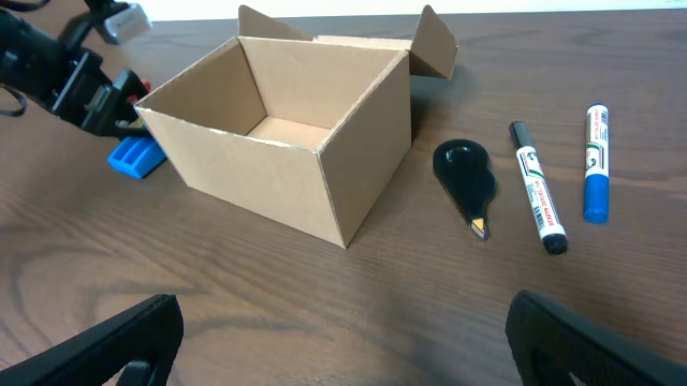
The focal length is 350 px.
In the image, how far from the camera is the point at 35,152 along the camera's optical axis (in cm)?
47.2

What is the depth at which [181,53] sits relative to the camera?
0.634 meters

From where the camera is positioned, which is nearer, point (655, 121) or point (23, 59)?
point (23, 59)

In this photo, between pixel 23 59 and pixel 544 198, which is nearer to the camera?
pixel 544 198

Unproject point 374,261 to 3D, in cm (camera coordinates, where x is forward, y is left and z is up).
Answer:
(26.2, -2.5, -5.2)

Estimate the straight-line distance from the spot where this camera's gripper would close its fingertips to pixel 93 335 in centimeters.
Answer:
5.6

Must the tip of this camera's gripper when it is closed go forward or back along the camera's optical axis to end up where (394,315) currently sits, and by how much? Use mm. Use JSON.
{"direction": "forward", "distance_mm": 135}

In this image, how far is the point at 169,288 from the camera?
10.91 inches

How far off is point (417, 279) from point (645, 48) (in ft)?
1.292

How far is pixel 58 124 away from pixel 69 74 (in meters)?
0.277

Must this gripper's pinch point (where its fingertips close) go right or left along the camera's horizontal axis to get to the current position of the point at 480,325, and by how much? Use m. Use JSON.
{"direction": "right", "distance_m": 0.088}

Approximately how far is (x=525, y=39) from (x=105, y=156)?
560 millimetres

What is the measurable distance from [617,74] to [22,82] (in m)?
0.569

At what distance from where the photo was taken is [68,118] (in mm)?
305

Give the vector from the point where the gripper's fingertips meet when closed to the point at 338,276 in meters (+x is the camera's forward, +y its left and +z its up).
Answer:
(0.164, 0.001, -0.028)

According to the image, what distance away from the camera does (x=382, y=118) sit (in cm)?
27.1

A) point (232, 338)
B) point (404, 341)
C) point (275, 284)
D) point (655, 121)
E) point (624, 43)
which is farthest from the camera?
point (624, 43)

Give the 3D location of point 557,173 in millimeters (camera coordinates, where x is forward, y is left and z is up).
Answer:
(289, -181, 15)

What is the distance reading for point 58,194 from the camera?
0.394 metres

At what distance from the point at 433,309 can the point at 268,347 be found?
4.39 inches

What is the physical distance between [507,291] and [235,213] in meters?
0.231

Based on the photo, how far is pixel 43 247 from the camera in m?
0.337

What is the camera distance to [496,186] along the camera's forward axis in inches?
10.91

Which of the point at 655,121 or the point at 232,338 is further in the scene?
the point at 655,121

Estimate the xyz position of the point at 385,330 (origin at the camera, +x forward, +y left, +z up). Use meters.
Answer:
(0.224, -0.029, -0.090)

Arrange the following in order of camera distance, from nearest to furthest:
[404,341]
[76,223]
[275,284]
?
1. [404,341]
2. [275,284]
3. [76,223]

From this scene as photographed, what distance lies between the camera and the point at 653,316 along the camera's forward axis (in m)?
0.203
